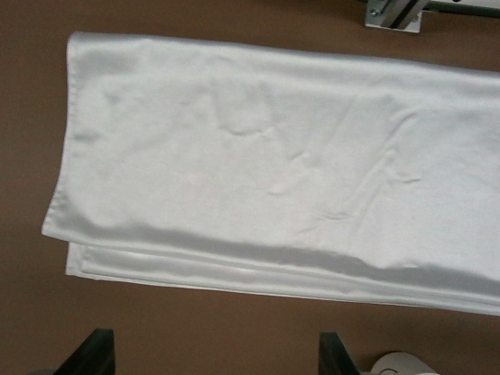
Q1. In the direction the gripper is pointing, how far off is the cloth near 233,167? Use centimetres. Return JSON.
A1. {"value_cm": 35.8}

